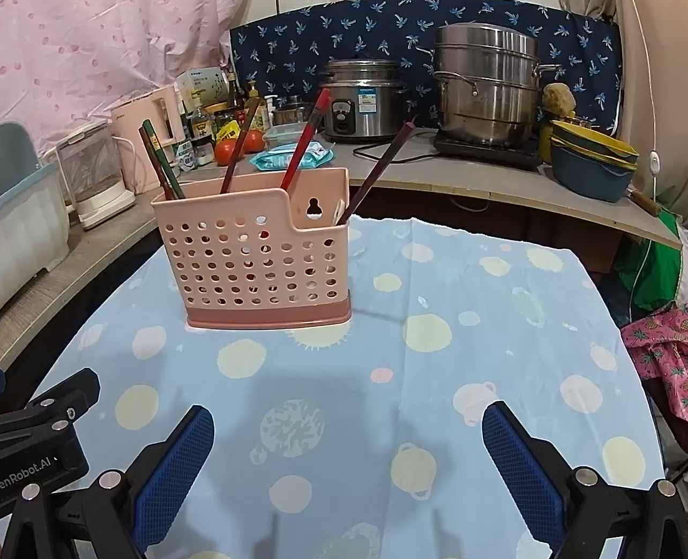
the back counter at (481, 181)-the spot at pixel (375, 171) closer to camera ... the spot at pixel (375, 171)
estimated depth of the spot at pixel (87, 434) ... 0.225 m
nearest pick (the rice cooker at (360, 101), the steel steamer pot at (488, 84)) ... the steel steamer pot
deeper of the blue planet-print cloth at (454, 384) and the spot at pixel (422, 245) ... the spot at pixel (422, 245)
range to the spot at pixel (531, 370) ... 0.271 m
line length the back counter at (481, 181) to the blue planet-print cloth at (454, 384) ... 0.513 m
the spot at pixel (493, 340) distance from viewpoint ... 0.307 m
